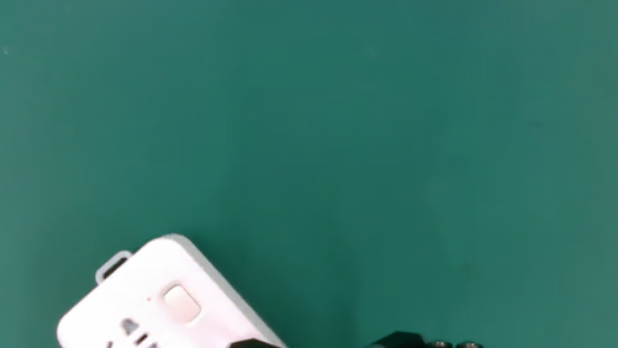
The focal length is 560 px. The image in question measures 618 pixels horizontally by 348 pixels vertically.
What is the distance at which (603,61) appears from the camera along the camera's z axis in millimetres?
310

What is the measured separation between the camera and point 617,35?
0.311 m

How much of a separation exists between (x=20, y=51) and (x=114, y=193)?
0.293 ft

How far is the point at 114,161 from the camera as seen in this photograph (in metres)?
0.303

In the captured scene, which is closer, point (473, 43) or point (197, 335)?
point (197, 335)

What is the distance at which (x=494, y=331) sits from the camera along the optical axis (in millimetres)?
301

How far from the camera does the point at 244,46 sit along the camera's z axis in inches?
12.09

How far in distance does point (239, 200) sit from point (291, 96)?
6.3cm

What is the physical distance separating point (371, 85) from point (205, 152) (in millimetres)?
98

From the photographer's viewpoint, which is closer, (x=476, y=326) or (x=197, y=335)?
(x=197, y=335)

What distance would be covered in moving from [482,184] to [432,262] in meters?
0.051

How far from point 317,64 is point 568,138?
14.5 centimetres

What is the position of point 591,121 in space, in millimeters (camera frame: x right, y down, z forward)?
(158, -29, 308)

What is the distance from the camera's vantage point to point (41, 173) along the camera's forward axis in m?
0.302

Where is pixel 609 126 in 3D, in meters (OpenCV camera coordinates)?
(0.169, -0.027, 0.308)

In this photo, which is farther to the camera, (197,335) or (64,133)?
(64,133)

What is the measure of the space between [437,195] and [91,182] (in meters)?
0.186

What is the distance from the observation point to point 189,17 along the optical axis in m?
0.307

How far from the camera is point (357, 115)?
1.005ft

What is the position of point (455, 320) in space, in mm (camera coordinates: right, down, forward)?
(81, 80, 301)

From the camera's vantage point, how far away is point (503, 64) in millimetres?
309
